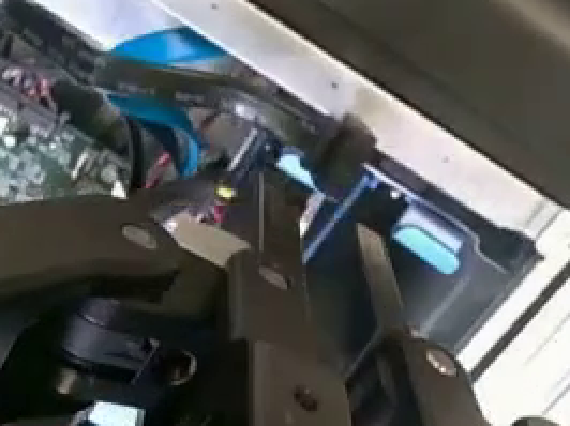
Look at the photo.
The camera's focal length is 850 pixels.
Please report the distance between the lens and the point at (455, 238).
Roughly 7.7 in.
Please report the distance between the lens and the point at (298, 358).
Roughly 4.0 in.
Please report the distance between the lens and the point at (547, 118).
Roughly 6.8 in.
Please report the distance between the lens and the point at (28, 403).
Roughly 4.0 in.
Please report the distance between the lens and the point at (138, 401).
Roughly 4.3 in.
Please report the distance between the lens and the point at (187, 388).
Roughly 4.3 in.
